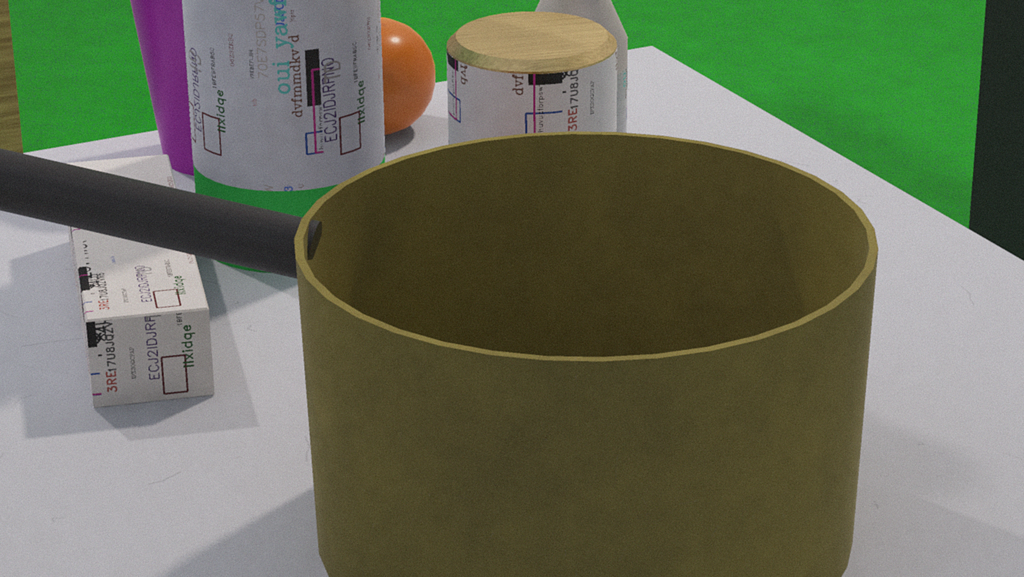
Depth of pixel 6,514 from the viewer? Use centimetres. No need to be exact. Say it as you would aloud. eighty-eight centimetres
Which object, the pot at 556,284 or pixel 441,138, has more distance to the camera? pixel 441,138
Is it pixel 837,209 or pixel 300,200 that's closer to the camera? pixel 837,209
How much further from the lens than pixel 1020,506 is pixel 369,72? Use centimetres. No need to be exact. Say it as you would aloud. eighteen centimetres
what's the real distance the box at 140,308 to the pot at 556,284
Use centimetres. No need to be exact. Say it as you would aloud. seventeen centimetres
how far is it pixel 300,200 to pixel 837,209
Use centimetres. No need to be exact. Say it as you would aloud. thirty centimetres
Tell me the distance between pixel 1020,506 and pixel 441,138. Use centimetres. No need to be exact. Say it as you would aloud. forty-five centimetres
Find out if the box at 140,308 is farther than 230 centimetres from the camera no
